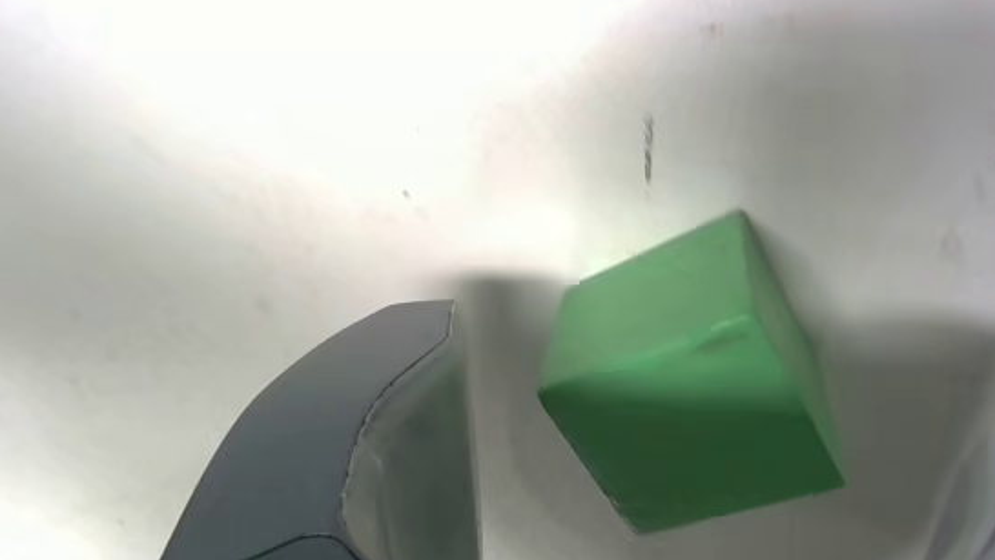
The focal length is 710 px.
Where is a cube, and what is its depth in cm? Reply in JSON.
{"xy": [691, 373], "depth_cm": 11.6}
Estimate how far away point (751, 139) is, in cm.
13.1
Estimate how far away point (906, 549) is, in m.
0.17
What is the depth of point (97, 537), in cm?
27.5
